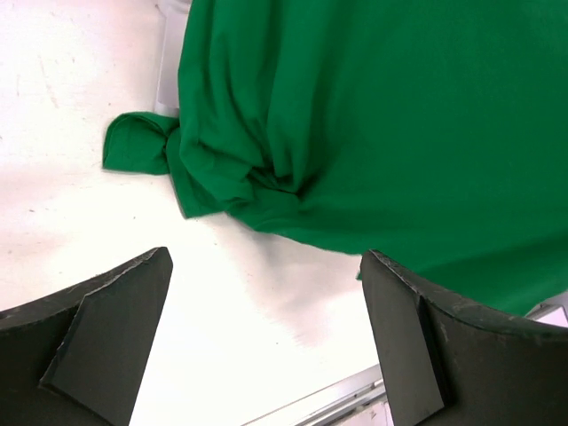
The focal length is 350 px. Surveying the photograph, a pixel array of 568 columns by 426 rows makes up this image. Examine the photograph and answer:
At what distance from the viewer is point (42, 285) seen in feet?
1.085

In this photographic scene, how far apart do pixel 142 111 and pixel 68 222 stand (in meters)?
0.157

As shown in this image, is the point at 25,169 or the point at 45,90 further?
the point at 45,90

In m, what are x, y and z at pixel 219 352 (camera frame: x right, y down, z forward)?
(-0.064, 0.152, 0.386)

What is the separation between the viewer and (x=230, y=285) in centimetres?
41.2

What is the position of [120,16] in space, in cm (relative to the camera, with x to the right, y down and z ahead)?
(-20.1, -25.6, 44.1)

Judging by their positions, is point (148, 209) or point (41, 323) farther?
point (148, 209)

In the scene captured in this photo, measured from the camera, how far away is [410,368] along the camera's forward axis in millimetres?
95

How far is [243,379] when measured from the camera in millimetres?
390

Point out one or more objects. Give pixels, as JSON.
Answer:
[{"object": "t-shirt", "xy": [373, 133]}]

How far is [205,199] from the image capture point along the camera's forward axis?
1.326ft

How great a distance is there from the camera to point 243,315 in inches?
16.10

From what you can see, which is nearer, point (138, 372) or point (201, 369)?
point (138, 372)

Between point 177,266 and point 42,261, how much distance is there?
12.9 centimetres

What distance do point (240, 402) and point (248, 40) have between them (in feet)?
1.207

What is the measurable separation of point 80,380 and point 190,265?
31.9 centimetres

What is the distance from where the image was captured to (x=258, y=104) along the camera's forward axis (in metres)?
0.326

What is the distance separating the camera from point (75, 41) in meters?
0.407
